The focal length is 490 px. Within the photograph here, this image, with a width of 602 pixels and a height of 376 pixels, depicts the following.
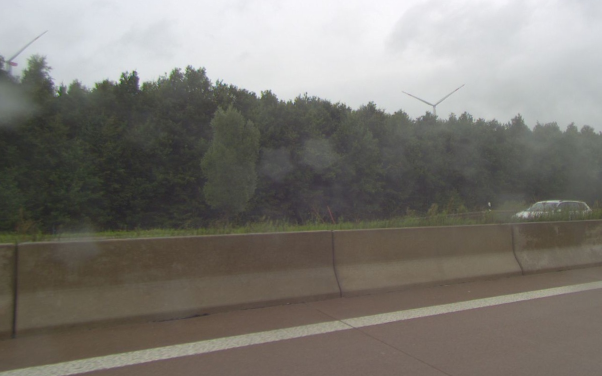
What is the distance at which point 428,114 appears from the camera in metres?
77.9

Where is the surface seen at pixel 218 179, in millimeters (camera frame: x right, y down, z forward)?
(-6170, -617, 37791)

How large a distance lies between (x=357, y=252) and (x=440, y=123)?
229 ft

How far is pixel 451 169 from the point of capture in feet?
231

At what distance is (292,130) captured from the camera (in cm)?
5786

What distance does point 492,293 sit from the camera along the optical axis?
250 inches

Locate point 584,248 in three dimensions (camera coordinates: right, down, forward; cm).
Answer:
(535, 109, 897)

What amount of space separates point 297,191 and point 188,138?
13323 millimetres

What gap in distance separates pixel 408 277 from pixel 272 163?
162ft

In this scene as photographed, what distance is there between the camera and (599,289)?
6599mm

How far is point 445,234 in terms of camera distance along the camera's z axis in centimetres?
741

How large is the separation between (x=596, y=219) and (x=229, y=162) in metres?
30.3

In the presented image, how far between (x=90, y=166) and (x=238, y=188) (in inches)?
746

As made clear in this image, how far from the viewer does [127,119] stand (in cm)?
5471

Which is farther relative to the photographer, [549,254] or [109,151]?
[109,151]

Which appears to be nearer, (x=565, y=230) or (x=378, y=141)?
(x=565, y=230)

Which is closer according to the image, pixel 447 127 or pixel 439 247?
pixel 439 247

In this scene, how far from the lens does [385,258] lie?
22.5ft

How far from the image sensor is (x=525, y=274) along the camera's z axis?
25.0 feet

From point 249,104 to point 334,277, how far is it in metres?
53.9

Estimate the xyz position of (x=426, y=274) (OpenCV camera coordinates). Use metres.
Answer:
(1.80, 1.19, 6.97)

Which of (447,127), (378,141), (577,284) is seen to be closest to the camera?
(577,284)

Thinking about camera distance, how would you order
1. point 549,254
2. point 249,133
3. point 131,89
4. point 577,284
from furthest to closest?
point 131,89
point 249,133
point 549,254
point 577,284
